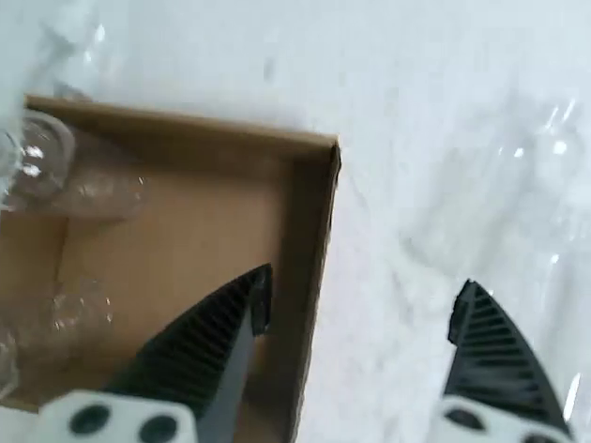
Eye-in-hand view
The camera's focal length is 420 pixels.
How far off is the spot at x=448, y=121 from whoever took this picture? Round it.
about 0.25m
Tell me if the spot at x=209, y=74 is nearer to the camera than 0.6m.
yes
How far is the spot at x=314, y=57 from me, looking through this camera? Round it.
about 0.26m
